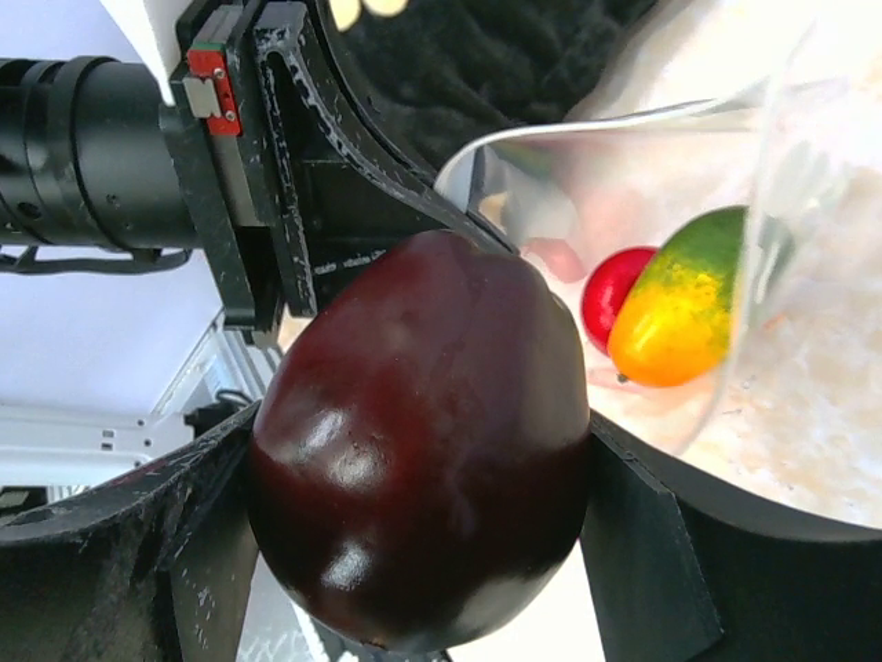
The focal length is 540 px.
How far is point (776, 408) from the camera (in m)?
0.341
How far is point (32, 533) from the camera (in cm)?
6.1
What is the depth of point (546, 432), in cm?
10.1
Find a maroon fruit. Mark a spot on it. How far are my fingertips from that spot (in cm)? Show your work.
Where the fingertips would meet: at (427, 409), depth: about 14.9 cm
Maroon fruit: at (418, 455), depth: about 8.8 cm
Ahead = object depth - fingertip depth = 8.8 - 14.9 = -6.1 cm
Right of the fingertips: about 0.0 cm
Down from the fingertips: about -0.1 cm
Distance = sqrt(ahead^2 + right^2 + down^2) = sqrt((-6.1)^2 + 0.0^2 + (-0.1)^2) = 6.1 cm
